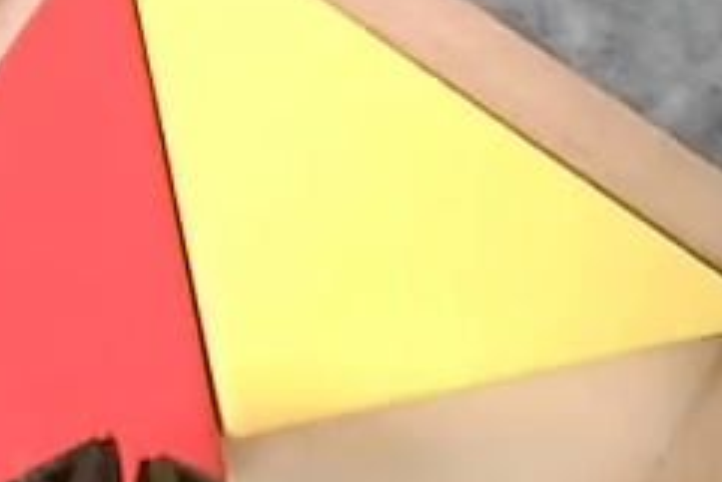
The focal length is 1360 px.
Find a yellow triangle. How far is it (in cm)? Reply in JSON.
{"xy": [387, 246], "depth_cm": 16.0}
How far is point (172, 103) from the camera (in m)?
0.16
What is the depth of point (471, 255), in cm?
16.1
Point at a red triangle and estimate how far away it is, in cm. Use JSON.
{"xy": [13, 321], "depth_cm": 15.4}
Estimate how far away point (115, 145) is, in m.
0.16
